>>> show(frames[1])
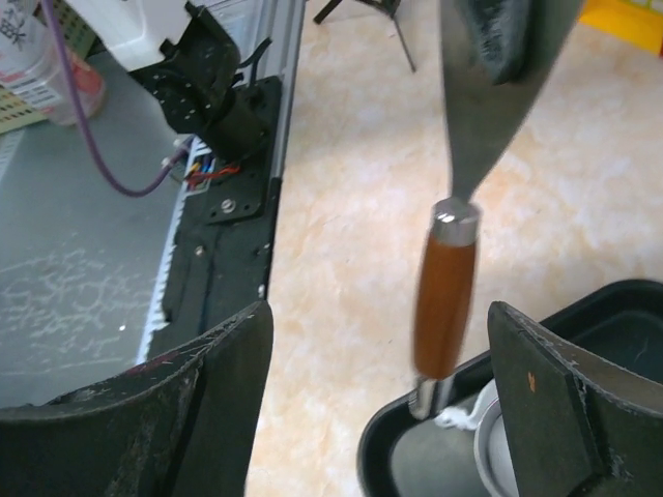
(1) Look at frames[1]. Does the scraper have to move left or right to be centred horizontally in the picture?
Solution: Left
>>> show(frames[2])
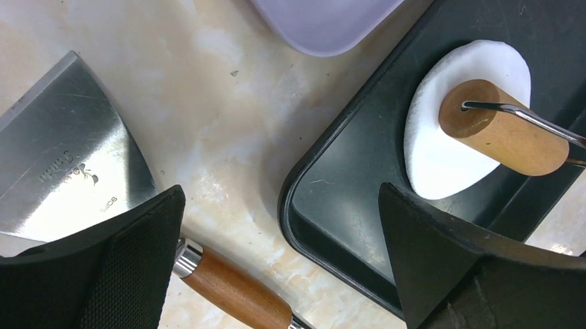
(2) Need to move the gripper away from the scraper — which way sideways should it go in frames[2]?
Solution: Right
